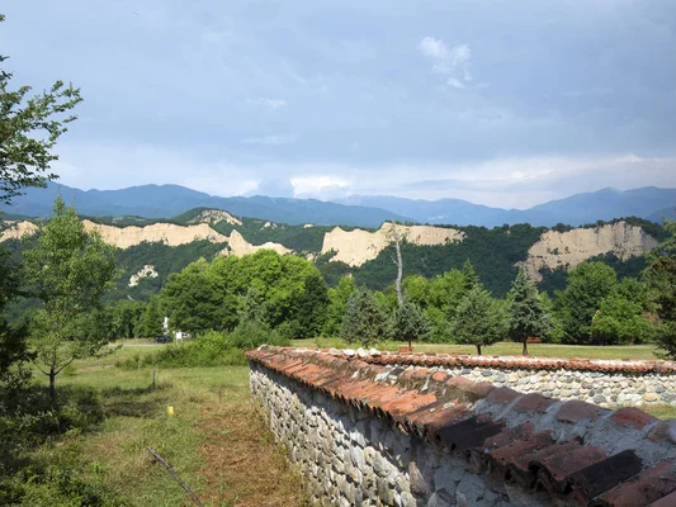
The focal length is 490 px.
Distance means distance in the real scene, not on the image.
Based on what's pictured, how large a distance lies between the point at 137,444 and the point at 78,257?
630cm

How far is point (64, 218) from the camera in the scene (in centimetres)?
1376

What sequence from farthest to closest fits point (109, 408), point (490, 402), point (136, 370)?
point (136, 370) → point (109, 408) → point (490, 402)

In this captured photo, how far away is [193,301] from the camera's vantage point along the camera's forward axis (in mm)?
51385

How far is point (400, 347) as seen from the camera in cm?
3265

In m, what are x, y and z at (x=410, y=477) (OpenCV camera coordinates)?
(0.50, 1.57, 3.47)

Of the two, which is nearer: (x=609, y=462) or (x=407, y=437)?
(x=609, y=462)

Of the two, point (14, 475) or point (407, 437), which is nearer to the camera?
point (407, 437)

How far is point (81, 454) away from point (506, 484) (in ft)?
29.6

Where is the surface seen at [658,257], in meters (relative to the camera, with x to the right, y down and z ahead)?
(14.79, 0.21, 23.21)

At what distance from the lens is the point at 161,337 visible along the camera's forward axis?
58567 mm

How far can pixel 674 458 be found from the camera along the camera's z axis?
1.86m

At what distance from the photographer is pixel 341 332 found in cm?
4324

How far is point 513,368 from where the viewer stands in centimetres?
1218

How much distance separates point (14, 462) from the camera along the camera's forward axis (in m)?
7.95

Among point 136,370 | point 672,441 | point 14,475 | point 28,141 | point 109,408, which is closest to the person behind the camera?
point 672,441

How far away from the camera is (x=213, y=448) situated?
9.09 metres

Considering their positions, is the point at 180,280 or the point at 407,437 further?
the point at 180,280

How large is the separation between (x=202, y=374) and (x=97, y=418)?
1020cm

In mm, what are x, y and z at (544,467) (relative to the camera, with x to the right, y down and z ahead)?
(841, 872, 2037)

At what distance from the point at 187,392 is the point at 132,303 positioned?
207 feet

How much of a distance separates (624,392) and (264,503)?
33.9ft

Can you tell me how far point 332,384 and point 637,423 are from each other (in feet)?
10.9
